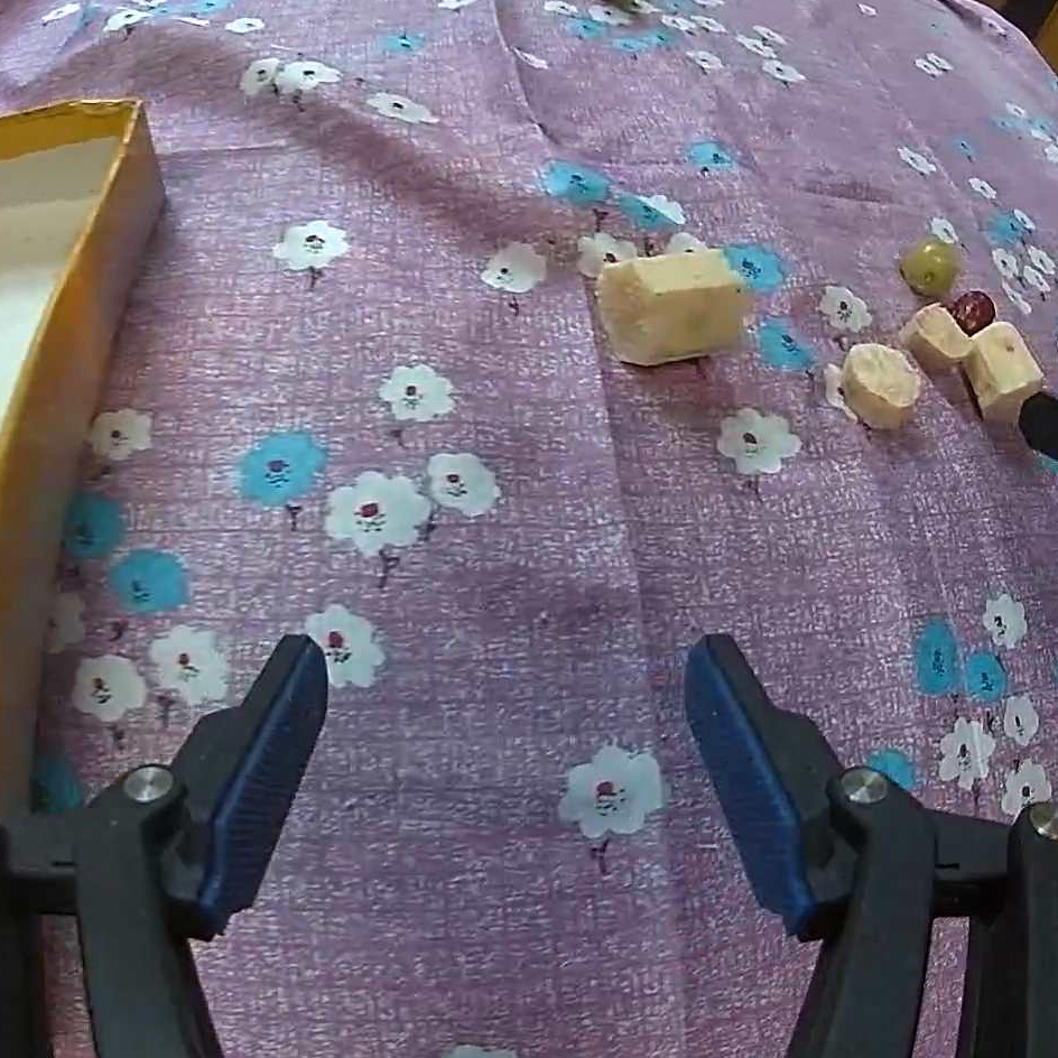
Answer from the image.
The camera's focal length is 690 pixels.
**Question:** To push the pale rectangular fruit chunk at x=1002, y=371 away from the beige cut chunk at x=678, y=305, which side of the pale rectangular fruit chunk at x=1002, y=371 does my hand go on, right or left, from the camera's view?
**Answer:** left

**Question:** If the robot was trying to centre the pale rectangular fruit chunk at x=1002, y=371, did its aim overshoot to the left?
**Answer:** yes

